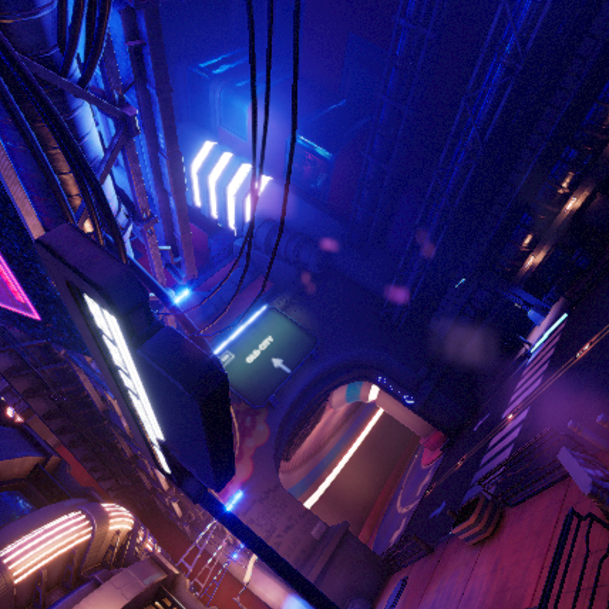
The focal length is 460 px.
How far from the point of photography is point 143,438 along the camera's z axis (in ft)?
21.4

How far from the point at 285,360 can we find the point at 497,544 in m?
24.1

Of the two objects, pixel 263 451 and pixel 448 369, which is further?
pixel 448 369

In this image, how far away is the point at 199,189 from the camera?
49894 millimetres

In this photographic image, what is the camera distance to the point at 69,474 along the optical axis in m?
14.2

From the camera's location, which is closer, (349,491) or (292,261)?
(292,261)

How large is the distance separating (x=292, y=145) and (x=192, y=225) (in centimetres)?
5193

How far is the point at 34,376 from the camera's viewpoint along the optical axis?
55.0ft

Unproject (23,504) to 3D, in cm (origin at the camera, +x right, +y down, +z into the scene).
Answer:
(-687, 490, 1278)

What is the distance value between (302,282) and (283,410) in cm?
1187

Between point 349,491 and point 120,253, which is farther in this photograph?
point 349,491

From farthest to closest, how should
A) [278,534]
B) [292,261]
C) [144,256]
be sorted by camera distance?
1. [144,256]
2. [292,261]
3. [278,534]

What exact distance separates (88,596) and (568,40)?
93.5 ft

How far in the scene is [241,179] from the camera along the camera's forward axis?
46838 millimetres

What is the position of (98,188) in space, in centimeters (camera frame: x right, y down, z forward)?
(-241, -141, 566)

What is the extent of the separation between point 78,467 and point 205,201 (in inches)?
1108

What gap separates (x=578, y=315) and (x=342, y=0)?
32771 mm

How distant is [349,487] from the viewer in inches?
2558

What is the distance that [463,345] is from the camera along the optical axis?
38.0 m

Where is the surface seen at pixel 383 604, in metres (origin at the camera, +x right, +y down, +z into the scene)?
(4.35, 15.66, 25.09)

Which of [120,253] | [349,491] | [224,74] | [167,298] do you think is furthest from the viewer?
[349,491]

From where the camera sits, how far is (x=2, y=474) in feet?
41.5

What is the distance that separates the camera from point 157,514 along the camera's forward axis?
32.6m
